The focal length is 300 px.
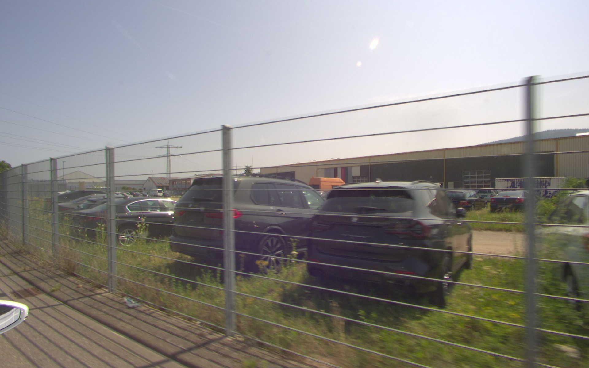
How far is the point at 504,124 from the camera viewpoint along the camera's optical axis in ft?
6.03

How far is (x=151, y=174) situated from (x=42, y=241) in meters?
4.89

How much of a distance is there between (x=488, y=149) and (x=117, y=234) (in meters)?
55.4

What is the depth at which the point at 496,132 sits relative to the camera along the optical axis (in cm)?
187

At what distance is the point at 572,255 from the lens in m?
3.55

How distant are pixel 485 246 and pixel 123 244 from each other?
10.8 meters

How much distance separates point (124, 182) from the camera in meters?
4.17

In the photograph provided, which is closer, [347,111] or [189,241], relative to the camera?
[347,111]

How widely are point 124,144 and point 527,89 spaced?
437cm

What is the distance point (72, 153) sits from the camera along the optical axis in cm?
530

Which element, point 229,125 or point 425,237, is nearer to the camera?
point 229,125

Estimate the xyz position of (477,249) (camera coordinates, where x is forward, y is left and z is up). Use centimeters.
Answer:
(927, -562, -178)

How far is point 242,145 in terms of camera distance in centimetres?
288

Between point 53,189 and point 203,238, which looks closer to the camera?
point 203,238

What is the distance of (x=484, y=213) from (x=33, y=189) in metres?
19.7

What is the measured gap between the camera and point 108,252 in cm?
743

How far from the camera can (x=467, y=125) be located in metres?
1.91

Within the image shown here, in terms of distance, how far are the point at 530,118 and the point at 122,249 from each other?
7642 millimetres

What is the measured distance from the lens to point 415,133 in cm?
213

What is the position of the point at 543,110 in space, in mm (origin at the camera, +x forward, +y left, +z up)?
(1725, -1424, 437)

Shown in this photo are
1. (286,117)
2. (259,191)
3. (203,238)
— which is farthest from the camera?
(203,238)

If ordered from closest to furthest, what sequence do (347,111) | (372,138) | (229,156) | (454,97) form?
(454,97) → (372,138) → (347,111) → (229,156)

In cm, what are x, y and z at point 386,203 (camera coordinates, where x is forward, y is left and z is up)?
(223, -68, -10)
